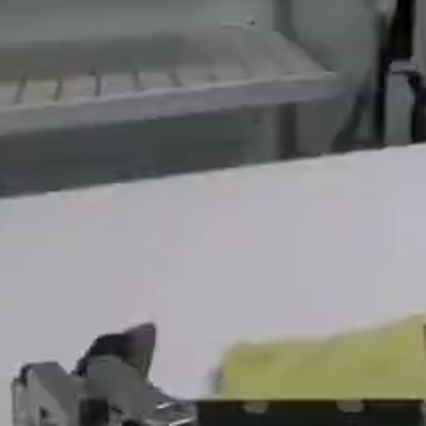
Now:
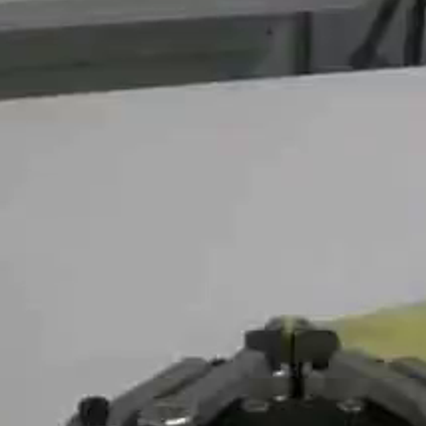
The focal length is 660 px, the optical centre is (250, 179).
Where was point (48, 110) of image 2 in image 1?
[54, 202]
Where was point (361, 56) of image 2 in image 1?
[344, 138]
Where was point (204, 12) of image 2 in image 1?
[191, 109]
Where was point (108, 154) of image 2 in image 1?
[101, 234]
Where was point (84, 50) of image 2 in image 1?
[88, 146]
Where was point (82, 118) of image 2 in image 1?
[81, 207]
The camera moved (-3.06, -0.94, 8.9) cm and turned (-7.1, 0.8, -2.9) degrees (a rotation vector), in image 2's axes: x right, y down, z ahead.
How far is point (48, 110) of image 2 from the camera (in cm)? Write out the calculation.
In image 1: (54, 202)
Lens distortion: small
Without the rotation = (54, 202) rotated by (7.1, -0.8, 2.9) degrees = (44, 110)
Parallax in x = 44 − 48 = -4 px, too small to triangulate
Depth ≈ 39.1 cm
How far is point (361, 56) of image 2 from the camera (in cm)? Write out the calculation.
In image 1: (344, 138)
Lens distortion: small
Without the rotation = (344, 138) rotated by (7.1, -0.8, 2.9) degrees = (340, 60)
Parallax in x = 340 − 361 = -21 px
Pixels from centre = 340 − 250 = 90 px
Depth = (focal length × move right − pixels from centre × move ahead) / parallax = (660 × (-3.06) − 90 × 8.9) / (-21) = (-2019.6 − 801) / (-21) = -2820.6 / (-21) = 134.3 cm
